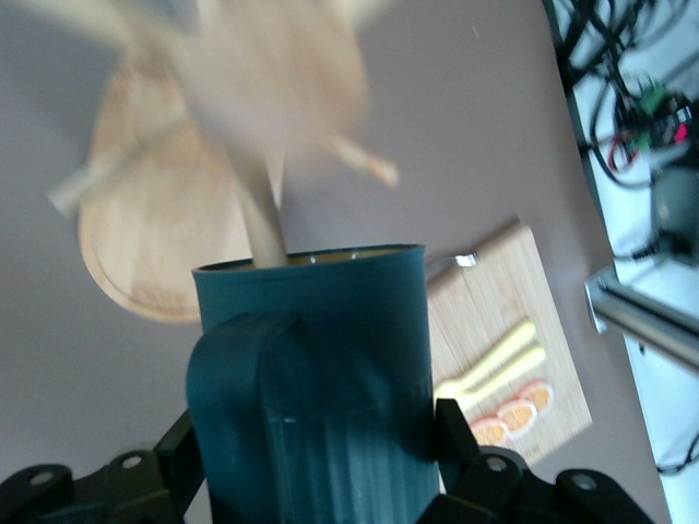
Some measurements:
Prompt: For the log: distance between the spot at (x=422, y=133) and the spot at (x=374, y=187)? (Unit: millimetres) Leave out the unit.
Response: 62

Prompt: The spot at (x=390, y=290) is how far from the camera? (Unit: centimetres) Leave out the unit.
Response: 11.8

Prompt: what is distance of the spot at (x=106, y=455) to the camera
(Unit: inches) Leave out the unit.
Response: 15.3

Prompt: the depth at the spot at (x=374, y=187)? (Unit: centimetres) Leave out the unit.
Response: 37.2

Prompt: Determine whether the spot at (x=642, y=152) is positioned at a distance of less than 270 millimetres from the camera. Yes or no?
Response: no

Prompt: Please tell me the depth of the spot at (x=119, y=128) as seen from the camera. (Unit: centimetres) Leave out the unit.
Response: 29.2

